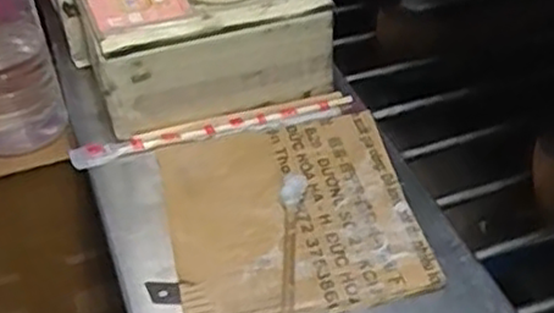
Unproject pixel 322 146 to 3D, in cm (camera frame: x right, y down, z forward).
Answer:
(3.8, -0.9, 63.5)

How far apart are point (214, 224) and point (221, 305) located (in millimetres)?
75

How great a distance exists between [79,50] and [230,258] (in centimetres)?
29.4

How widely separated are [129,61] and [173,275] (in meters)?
0.17

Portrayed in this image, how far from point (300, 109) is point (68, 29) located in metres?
0.22

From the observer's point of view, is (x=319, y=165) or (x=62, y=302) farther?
(x=62, y=302)

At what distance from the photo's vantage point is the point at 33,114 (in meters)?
0.78

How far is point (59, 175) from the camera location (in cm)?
78.2

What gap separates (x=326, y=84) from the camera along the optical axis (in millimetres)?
688

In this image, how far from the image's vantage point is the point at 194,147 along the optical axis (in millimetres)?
644

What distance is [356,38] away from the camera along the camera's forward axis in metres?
0.85

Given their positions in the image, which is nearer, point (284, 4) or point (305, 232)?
point (305, 232)

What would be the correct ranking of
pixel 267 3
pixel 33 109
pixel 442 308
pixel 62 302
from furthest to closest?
pixel 62 302, pixel 33 109, pixel 267 3, pixel 442 308

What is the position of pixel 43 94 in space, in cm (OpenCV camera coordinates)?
(-22.5, -6.0, 77.8)

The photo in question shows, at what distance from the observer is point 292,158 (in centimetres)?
62.2

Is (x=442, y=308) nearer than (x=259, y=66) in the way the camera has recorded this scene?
Yes

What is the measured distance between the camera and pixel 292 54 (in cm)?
66.2

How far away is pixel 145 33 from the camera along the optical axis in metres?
0.63

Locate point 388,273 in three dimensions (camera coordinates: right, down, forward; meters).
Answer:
(0.077, 0.080, 0.527)

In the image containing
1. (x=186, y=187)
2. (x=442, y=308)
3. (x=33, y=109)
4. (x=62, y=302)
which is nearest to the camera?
(x=442, y=308)

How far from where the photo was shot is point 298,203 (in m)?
0.57

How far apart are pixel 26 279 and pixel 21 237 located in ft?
0.20

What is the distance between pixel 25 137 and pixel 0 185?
0.191 ft
